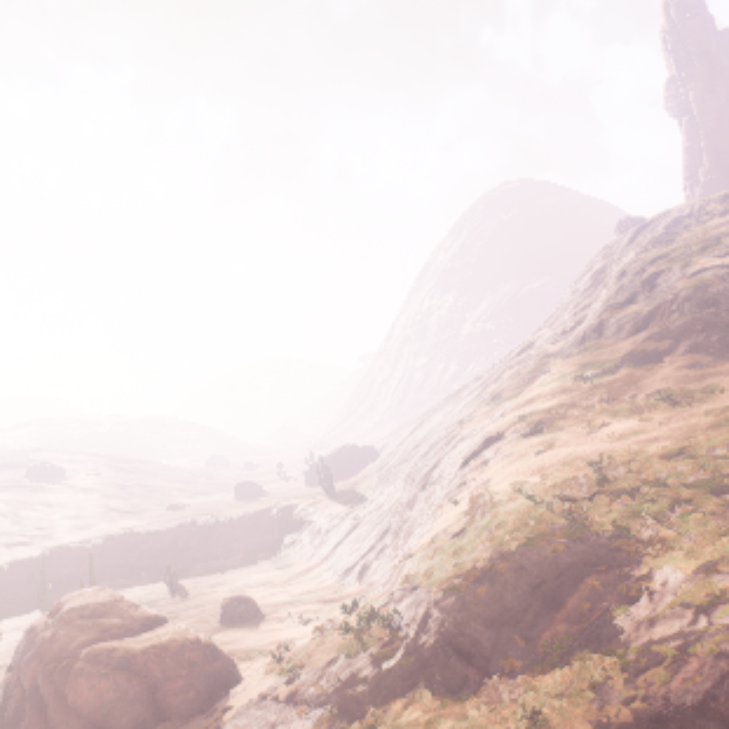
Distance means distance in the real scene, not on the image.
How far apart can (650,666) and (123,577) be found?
59.5 m

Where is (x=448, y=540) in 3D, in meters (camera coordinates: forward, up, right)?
(30.67, -6.90, 3.29)

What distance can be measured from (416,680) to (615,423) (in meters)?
19.3

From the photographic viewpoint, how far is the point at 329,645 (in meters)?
27.4

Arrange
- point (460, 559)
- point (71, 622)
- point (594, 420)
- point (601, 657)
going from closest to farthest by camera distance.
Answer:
1. point (601, 657)
2. point (460, 559)
3. point (71, 622)
4. point (594, 420)

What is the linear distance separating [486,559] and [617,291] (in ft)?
125

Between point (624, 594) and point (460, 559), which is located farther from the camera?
point (460, 559)

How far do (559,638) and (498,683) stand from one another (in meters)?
2.50

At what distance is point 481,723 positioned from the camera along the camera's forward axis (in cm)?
2189

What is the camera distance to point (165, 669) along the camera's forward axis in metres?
29.1

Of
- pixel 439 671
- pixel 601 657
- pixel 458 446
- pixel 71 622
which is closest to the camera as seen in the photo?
pixel 601 657

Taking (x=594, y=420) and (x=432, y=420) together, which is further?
(x=432, y=420)

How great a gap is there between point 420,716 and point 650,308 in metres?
37.4

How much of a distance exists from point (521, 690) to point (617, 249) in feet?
193

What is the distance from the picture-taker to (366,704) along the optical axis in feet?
79.9

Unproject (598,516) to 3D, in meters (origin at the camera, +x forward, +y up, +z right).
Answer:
(28.70, -5.54, 8.60)

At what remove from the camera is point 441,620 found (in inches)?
1021

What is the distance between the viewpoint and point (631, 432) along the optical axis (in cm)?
3698

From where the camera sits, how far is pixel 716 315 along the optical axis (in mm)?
47594

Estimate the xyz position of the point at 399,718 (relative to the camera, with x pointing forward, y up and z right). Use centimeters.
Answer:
(2337, -1050, 99)

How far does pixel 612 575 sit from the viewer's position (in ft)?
84.0

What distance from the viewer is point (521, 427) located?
134ft
